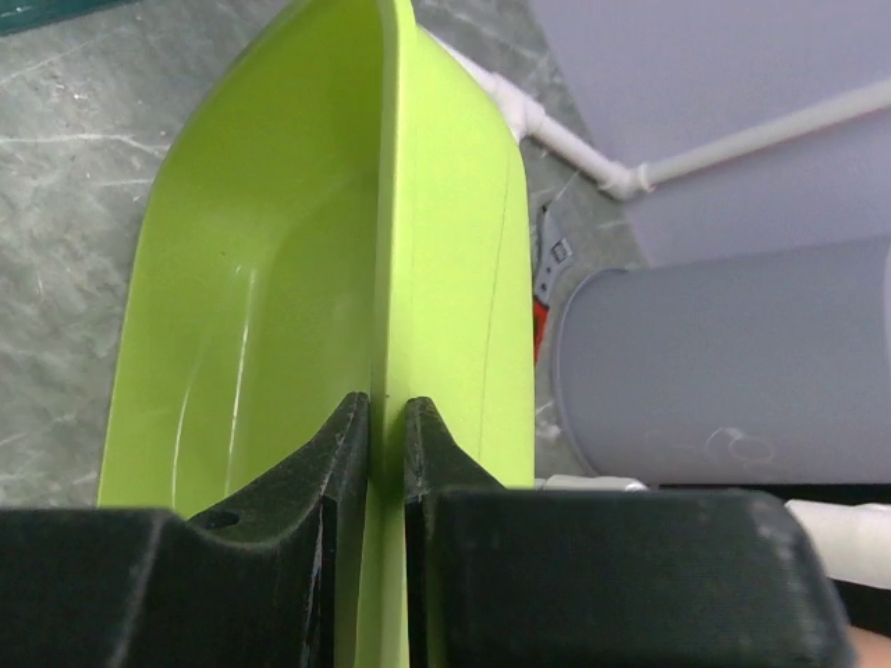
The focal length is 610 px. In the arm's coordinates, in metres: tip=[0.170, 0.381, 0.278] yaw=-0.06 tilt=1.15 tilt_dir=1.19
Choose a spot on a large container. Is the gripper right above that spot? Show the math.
Large container: pixel (752, 369)
Going straight down, the gripper lands at: (169, 426)
Gap right in the picture ≈ 0.401 m
Gap up in the picture ≈ 0.046 m
Picture right, in the arm's axes = (cos(yaw), sin(yaw)) = (cos(-0.06), sin(-0.06)) = (0.998, -0.060)
Picture up, in the arm's axes = (-sin(yaw), cos(yaw)) = (0.060, 0.998)
Move = gap right × picture right + gap up × picture up = 0.401 × (0.998, -0.060) + 0.046 × (0.060, 0.998) = (0.403, 0.022) m
New position = tip + move = (0.170, 0.381) + (0.403, 0.022) = (0.573, 0.403) m
Length of the move = √(0.403² + 0.022²) = 0.404 m
Lined up (within 0.02 m)? 0.404 ≥ 0.02, so no
